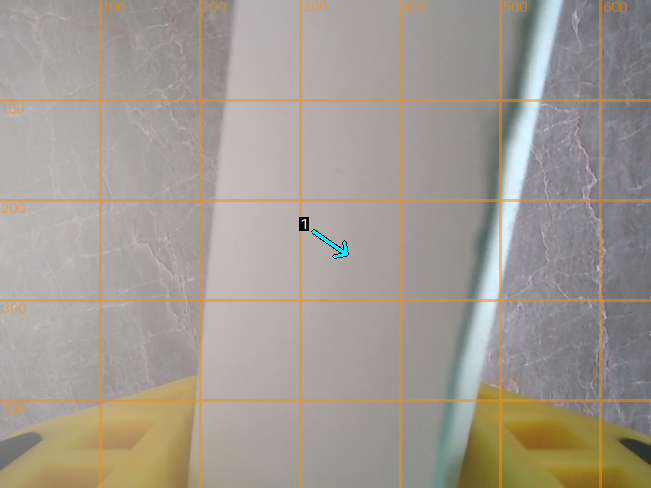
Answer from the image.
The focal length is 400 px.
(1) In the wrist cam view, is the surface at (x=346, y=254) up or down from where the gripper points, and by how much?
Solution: Up 1.8 in.
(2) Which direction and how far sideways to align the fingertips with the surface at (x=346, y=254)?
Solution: Right 0.1 in.
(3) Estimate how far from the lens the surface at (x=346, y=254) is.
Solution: 2.3 in.
